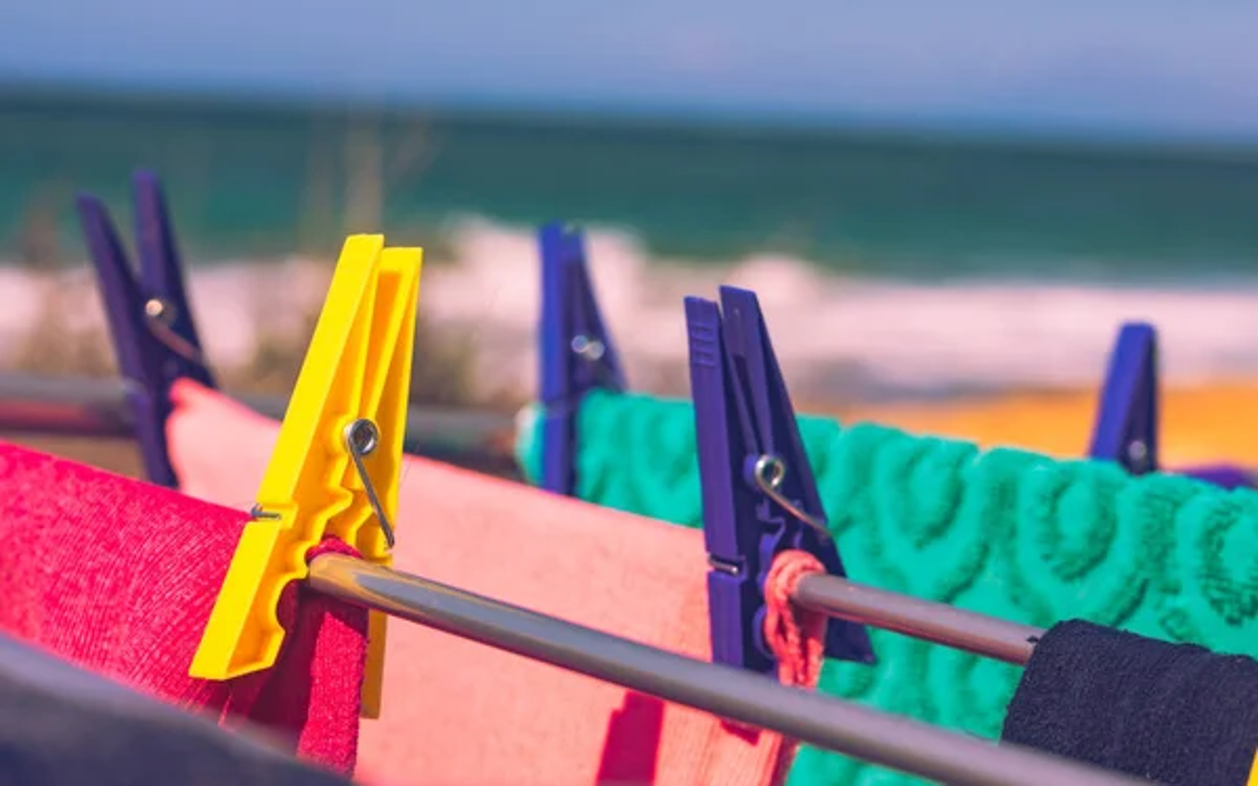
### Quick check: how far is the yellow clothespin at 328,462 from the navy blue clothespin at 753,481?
They're about 7.8 centimeters apart.

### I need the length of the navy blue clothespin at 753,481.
That's around 6.8 centimeters.

